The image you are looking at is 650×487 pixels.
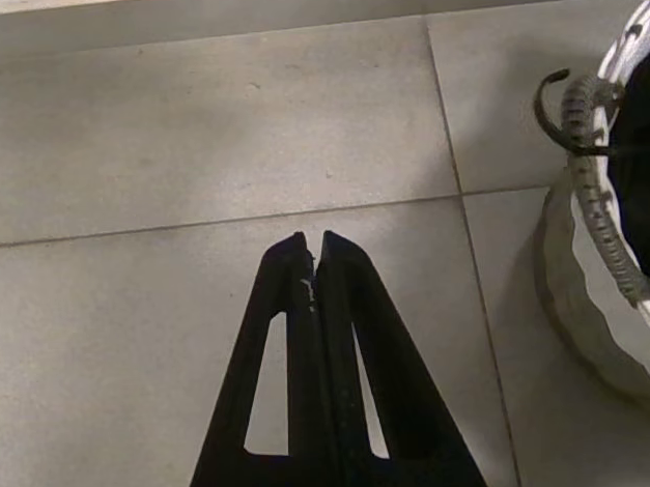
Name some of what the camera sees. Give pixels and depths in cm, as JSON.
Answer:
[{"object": "basket", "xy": [625, 337], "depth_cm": 45.2}]

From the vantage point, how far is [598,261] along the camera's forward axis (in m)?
0.428

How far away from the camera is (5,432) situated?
658mm

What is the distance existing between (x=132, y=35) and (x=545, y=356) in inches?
23.15

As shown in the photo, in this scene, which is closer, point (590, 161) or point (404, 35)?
point (590, 161)

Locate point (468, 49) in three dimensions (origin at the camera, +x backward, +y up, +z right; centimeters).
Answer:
(-83.6, 22.8, 16.6)

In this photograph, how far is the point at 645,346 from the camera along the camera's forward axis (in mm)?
428

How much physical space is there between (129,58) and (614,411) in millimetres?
663

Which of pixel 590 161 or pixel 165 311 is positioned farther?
pixel 165 311

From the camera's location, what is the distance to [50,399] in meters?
0.672

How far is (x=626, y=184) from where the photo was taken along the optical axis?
459mm

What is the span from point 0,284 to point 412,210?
458 millimetres

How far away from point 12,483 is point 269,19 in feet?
1.926

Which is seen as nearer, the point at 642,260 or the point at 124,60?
the point at 642,260

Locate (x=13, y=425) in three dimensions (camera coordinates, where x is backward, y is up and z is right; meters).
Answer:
(-0.661, -0.186, -0.319)

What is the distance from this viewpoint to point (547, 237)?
2.114 feet

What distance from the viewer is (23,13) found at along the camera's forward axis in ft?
2.452

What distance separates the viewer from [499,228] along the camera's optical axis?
0.758 m
